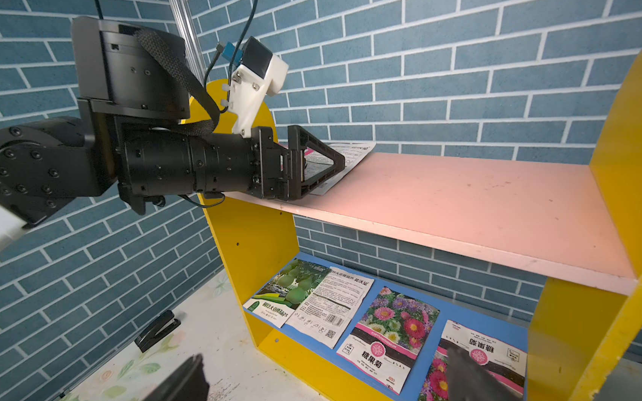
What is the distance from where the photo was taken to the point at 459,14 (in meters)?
0.45

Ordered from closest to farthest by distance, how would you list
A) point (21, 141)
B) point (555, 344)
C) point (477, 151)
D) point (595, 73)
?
point (21, 141) < point (555, 344) < point (595, 73) < point (477, 151)

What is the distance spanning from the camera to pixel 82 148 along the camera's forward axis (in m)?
0.18

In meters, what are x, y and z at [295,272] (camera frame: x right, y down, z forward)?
(-0.060, 0.162, 0.597)

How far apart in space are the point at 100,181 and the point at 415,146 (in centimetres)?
54.9

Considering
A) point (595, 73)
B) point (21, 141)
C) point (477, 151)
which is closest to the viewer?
point (21, 141)

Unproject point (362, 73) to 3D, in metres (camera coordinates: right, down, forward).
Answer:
(0.090, -0.255, 0.572)

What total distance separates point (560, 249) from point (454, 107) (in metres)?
0.39

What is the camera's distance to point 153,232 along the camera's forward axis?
753 millimetres

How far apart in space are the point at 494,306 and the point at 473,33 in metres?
0.56

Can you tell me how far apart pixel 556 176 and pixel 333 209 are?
262 millimetres

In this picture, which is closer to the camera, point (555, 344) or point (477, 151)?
point (555, 344)

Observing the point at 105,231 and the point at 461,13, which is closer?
the point at 461,13

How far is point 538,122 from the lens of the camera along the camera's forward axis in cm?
45.2

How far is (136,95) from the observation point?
0.625 ft

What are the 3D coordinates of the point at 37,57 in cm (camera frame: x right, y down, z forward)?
(-57.8, -26.9, 53.5)

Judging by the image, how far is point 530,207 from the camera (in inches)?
9.78

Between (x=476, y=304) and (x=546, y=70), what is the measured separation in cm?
49.7

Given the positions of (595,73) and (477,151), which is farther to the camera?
(477,151)

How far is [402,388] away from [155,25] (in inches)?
37.77

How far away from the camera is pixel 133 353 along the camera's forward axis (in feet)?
2.06

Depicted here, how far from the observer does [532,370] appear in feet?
1.08

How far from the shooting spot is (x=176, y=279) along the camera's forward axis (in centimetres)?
82.8
